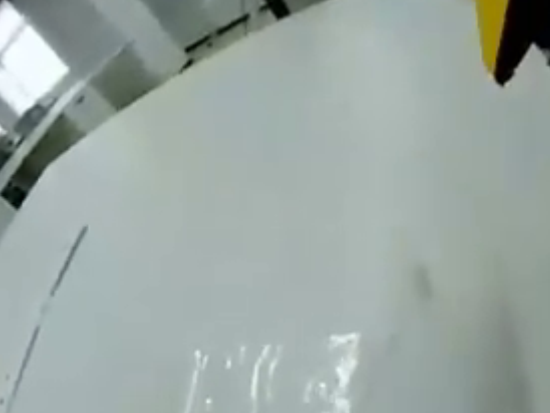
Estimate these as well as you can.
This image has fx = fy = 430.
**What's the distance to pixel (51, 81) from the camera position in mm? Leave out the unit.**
4542

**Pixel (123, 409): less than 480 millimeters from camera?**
yep

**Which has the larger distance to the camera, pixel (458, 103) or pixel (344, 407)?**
pixel (458, 103)

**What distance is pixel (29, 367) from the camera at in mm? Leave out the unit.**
413

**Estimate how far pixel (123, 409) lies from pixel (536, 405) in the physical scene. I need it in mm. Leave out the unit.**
269

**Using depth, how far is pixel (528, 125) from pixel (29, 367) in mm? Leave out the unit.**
543

